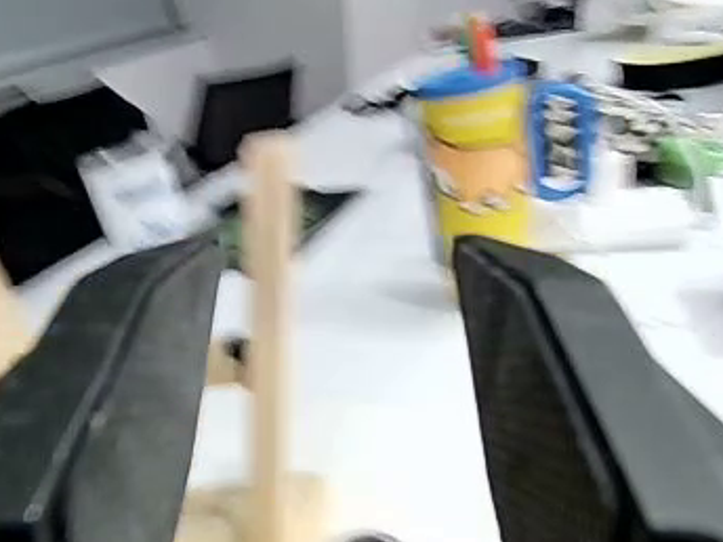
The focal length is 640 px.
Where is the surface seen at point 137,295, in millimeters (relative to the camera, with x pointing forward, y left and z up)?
(73, 26, -3)

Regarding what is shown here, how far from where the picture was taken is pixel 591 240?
24.45 inches

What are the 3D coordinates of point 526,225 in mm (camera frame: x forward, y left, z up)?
(539, -136, 38)

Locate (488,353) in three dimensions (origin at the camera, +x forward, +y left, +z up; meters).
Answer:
(0.087, -0.017, -0.011)

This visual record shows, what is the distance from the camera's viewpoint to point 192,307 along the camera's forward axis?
0.086 metres

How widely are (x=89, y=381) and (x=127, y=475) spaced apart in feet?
0.037

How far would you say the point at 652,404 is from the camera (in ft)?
0.207

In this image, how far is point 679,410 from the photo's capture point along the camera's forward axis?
63 mm

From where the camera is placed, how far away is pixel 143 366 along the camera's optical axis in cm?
7.0

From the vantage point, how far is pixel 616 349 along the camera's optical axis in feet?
0.223

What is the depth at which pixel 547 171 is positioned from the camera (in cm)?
54.8

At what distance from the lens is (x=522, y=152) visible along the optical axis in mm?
512

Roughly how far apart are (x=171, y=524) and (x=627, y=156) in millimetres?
721

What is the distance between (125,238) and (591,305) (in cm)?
66.7

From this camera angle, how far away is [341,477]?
0.423 metres
